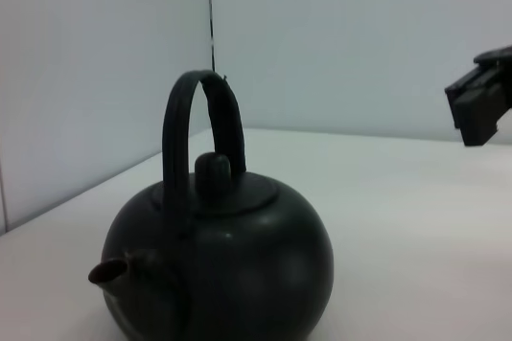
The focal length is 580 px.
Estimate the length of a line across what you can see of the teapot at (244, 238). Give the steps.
Real span: about 11.8 cm
Opposite edges: (140, 191), (331, 277)
Span in pixels = sqrt((331 - 140)^2 + (277 - 191)^2) = 209 px
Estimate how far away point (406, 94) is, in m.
0.74
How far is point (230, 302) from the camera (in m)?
0.28
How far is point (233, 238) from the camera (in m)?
0.29
